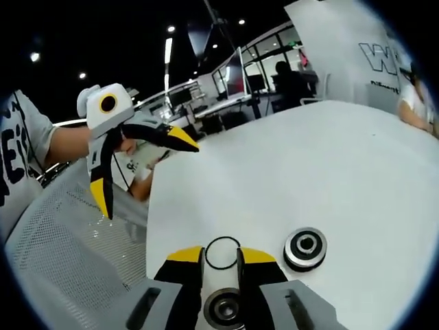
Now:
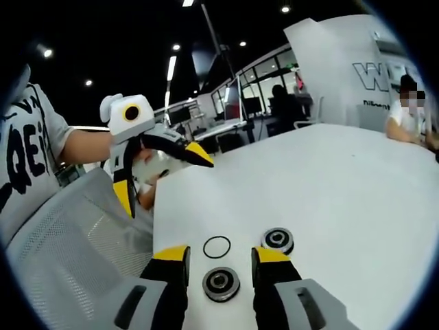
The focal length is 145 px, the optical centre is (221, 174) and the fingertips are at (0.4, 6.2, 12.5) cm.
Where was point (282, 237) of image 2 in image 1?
[314, 243]
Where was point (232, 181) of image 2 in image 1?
[237, 162]
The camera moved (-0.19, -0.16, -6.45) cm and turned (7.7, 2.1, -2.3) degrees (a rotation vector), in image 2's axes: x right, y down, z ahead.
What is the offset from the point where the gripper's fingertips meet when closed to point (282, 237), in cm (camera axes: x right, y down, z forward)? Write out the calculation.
Same point in image 1: (314, 243)
Lens distortion: too large to triangulate
Estimated depth: about 15.5 cm
Right of the camera: about 7.6 cm
Down from the camera: about 7.8 cm
Offset = (right, down, depth) - fingertips = (7.6, 7.8, 15.5) - (0.4, 6.2, 12.5) = (7.2, 1.6, 3.0) cm
Between the fingers? no
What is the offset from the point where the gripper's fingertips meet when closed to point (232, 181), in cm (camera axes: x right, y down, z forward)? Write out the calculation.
Same point in image 1: (237, 162)
Lens distortion: small
Corrected for the turn = (237, 162) rotated by (-7.7, -2.1, 2.3) degrees = (232, 182)
Shift in y = 182 - 181 = 1 px, too small to triangulate
Estimated depth: about 37.2 cm
Right of the camera = (x - centre x) * depth / focal length = (232 - 221) * 37.2 / 145 = 2.8 cm
Down from the camera = (y - centre y) * depth / focal length = (181 - 174) * 37.2 / 145 = 1.8 cm
Offset = (right, down, depth) - fingertips = (2.8, 1.8, 37.2) - (0.4, 6.2, 12.5) = (2.4, -4.4, 24.7) cm
Between the fingers? no
